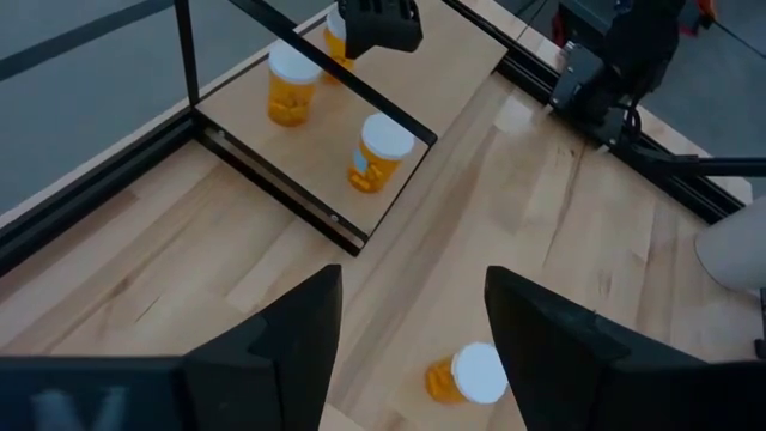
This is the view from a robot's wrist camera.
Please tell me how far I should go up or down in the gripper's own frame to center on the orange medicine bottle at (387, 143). up by 0.6 centimetres
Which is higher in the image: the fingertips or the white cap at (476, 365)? the fingertips
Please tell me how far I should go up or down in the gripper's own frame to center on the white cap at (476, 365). down by 15.3 centimetres
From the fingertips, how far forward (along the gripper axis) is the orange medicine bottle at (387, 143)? about 22.0 centimetres
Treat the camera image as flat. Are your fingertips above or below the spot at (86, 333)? above
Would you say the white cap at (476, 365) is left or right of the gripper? right
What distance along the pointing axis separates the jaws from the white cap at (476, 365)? about 14.7 centimetres
